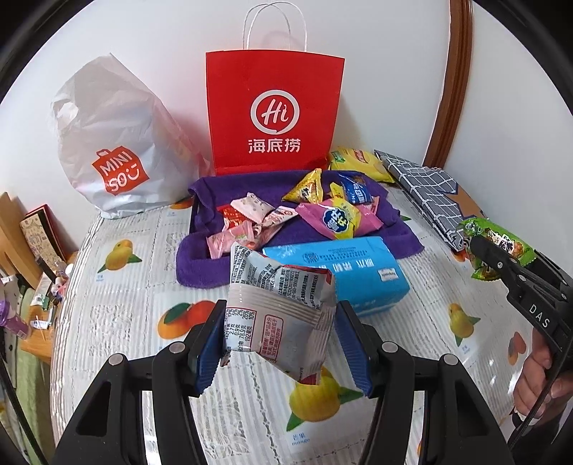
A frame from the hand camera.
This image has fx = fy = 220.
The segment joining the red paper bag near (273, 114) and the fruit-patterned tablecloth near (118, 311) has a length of 390 millimetres.
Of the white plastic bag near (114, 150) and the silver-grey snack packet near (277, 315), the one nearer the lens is the silver-grey snack packet.
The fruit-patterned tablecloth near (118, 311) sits 227 millimetres from the camera.
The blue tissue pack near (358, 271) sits 225 millimetres from the camera.
